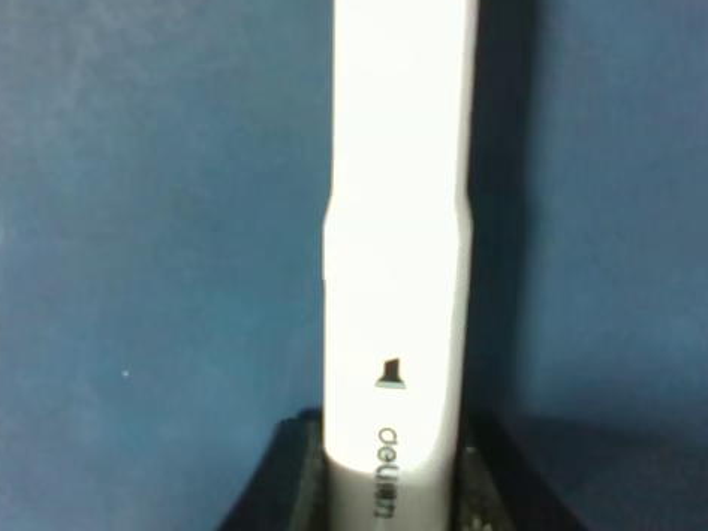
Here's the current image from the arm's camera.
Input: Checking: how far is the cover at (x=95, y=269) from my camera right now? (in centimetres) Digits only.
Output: 12.2
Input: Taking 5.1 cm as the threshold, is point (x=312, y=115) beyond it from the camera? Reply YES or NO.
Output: YES
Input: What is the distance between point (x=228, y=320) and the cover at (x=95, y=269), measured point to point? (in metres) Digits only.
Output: 0.019
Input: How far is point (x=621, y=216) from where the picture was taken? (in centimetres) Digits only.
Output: 11.0
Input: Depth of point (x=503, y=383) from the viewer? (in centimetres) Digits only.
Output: 11.9
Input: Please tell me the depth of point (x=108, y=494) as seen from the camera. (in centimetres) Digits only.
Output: 13.2
